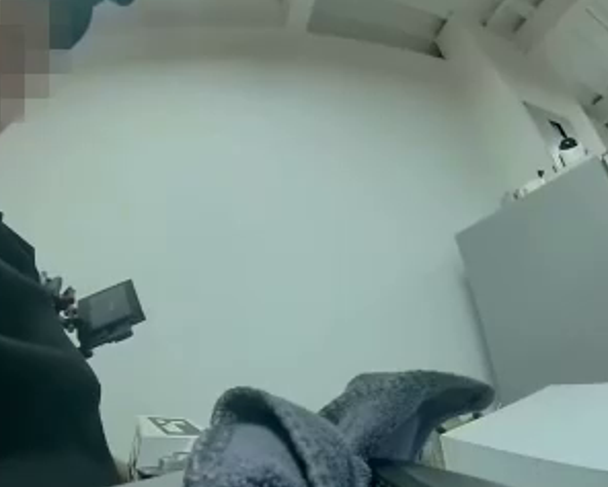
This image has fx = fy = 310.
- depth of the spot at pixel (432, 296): 93.7 centimeters
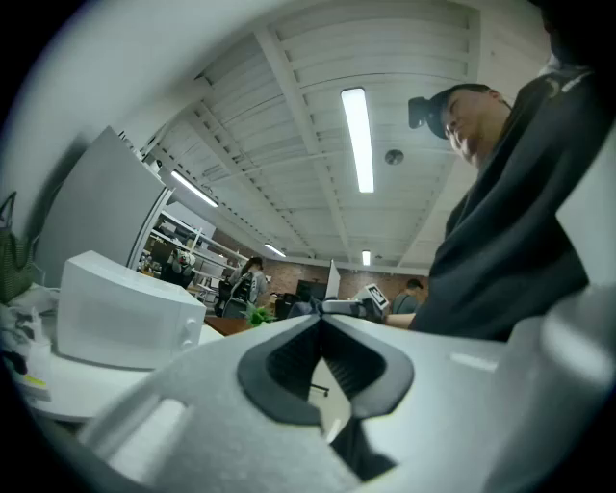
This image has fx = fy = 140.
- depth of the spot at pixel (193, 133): 144.5 centimeters
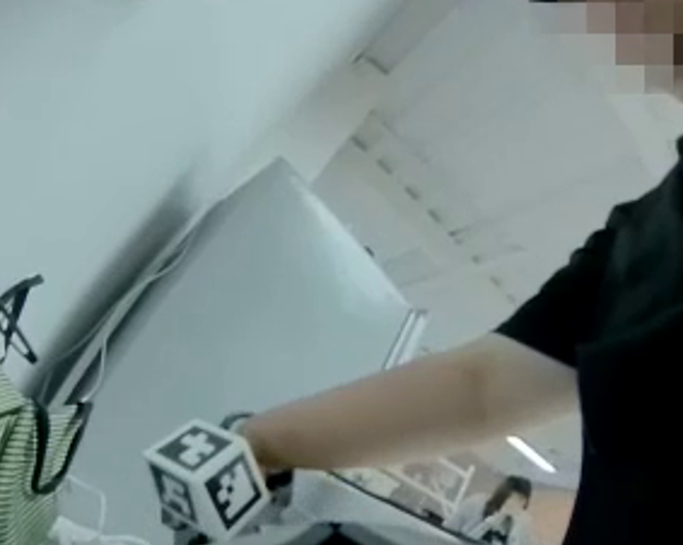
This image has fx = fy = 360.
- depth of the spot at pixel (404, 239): 290.8 centimeters
